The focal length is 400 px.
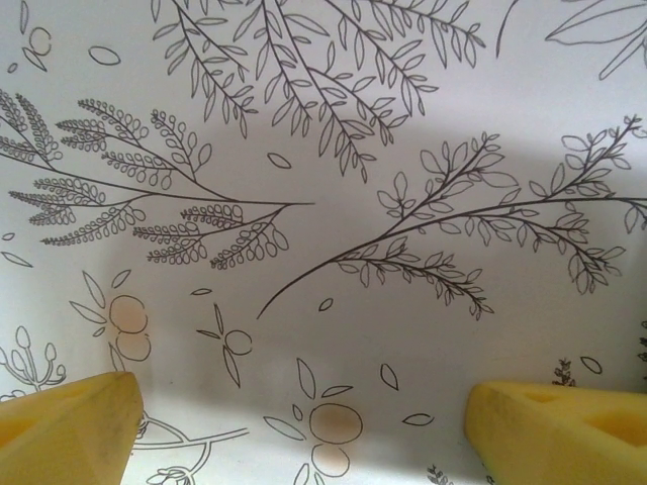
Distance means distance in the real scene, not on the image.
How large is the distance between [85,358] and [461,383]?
0.095 metres

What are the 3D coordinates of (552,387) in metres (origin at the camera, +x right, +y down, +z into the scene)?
(0.047, 0.030, 0.081)

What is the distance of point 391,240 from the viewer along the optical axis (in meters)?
0.086

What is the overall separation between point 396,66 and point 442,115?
14mm

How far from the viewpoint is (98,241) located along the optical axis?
0.097 meters

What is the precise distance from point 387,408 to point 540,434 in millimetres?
33

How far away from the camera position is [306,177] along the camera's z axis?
0.284 ft

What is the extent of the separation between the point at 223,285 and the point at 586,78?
88 mm

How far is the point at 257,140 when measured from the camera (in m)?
0.087

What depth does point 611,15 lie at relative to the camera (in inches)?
2.89

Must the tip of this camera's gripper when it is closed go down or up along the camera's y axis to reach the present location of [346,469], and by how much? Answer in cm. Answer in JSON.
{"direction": "down", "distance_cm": 2.1}

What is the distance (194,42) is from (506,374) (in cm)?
10.0

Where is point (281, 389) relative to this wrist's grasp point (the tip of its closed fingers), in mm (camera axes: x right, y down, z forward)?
(-13, 1, 2)

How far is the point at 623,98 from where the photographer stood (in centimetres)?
7.5

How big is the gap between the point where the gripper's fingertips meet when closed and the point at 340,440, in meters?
0.013

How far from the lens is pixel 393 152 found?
0.083 metres

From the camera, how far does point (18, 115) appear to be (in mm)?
95

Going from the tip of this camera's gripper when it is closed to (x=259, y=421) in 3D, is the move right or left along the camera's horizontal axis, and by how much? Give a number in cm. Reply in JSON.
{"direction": "left", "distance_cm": 1.9}

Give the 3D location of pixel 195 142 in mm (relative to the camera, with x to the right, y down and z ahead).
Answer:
(-30, -23, 89)

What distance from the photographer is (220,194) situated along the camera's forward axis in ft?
0.296

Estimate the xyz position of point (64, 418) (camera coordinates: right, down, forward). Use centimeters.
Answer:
(-4.3, 2.9, 6.3)
